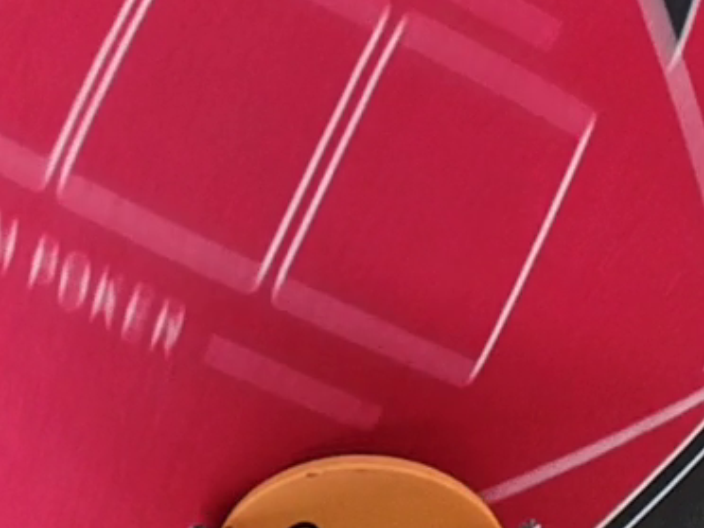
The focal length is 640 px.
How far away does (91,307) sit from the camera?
3.70 inches

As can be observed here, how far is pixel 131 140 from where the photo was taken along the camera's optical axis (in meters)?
0.092

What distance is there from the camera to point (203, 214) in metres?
0.094

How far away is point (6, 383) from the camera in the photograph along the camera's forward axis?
9.4 centimetres

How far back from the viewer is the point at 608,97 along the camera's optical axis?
0.098 meters

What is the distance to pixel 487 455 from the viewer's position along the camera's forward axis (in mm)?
103

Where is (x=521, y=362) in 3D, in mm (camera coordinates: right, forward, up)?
(27, 101, -16)

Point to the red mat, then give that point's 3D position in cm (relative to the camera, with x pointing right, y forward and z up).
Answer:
[122, 341], at (-3.6, 9.5, -1.2)

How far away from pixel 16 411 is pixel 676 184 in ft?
0.387

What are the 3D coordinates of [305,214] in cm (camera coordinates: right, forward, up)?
(-0.7, 9.6, 0.7)

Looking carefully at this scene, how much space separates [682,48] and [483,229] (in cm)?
4.9

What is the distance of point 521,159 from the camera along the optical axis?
98 millimetres

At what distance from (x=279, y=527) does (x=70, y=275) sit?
0.049 metres

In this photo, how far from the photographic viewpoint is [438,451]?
102 mm

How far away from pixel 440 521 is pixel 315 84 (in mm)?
68
